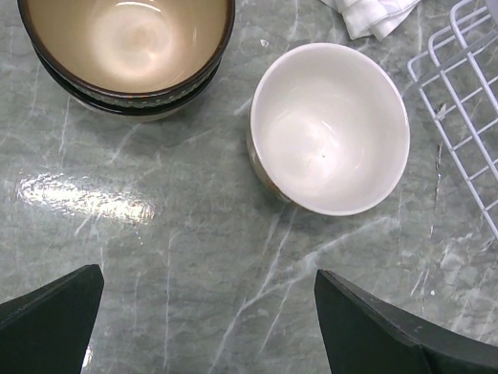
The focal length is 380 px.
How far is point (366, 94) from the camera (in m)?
0.27
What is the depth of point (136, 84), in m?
0.24
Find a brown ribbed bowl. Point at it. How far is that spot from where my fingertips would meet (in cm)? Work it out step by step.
Where the fingertips would meet: at (207, 276), depth ~ 14.9 cm
Brown ribbed bowl: at (141, 53), depth ~ 24.5 cm
Ahead = object depth - fingertip depth = 24.5 - 14.9 = 9.6 cm
Right of the fingertips ~ -4.7 cm
Down from the fingertips ~ -13.5 cm
Distance = sqrt(ahead**2 + right**2 + down**2) = sqrt(9.6**2 + (-4.7)**2 + (-13.5)**2) = 17.2 cm
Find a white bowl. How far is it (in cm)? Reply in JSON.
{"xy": [329, 134], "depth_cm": 29.2}
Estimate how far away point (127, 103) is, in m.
0.20
